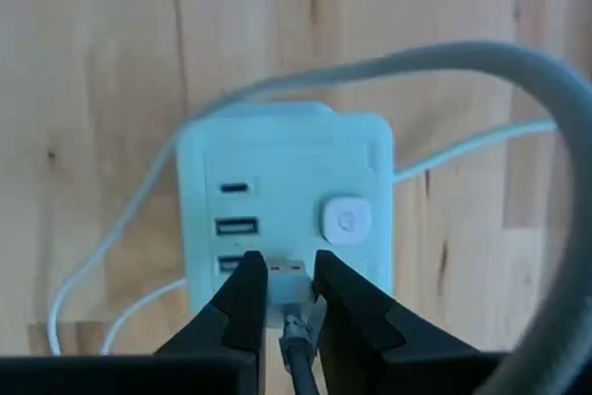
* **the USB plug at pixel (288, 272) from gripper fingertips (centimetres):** 0.6
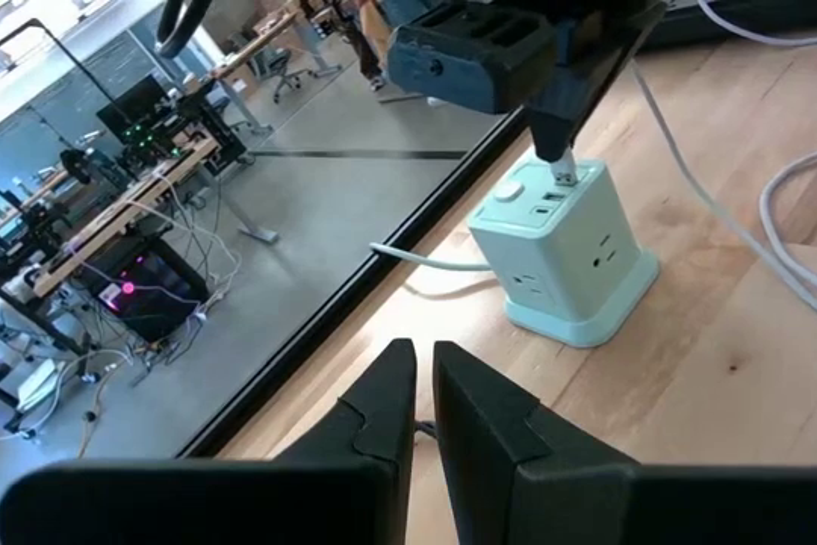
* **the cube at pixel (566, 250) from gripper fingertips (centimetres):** 18.1
